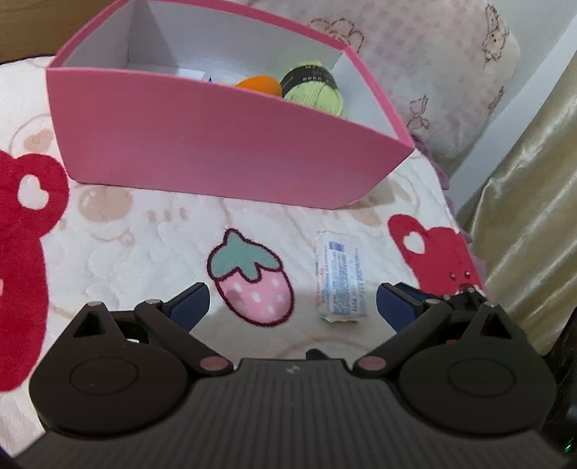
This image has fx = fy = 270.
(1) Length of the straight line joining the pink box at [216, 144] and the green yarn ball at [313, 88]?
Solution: approx. 153mm
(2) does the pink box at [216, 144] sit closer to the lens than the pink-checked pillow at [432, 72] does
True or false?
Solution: true
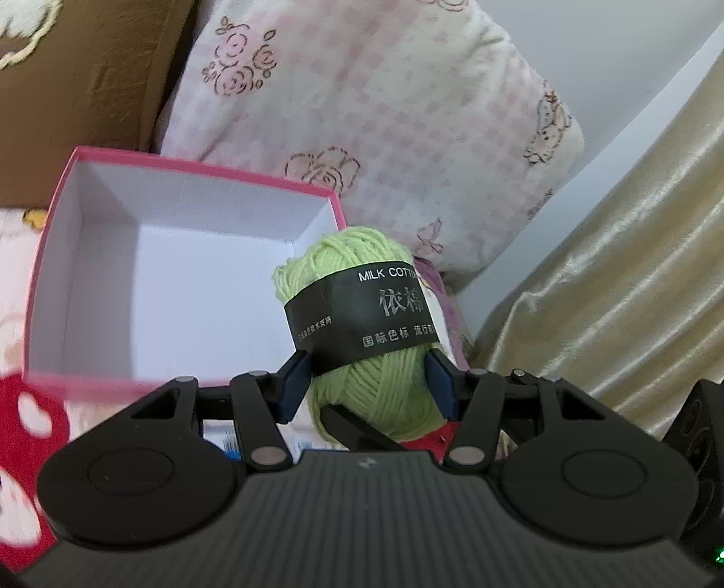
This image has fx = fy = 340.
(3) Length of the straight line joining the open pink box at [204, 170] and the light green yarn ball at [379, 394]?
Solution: approx. 273mm
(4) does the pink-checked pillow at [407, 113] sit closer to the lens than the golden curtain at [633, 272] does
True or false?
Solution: true
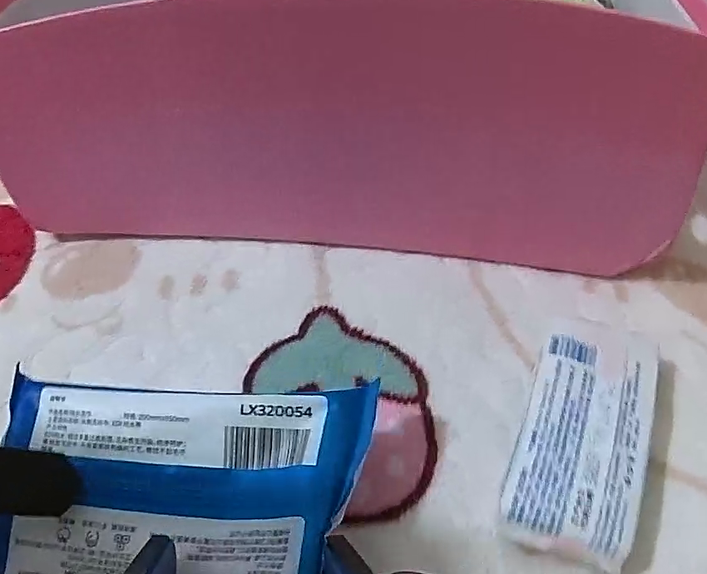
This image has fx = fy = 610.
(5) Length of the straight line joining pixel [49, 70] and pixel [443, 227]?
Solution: approx. 158mm
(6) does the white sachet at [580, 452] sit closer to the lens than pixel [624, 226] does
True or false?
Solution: true
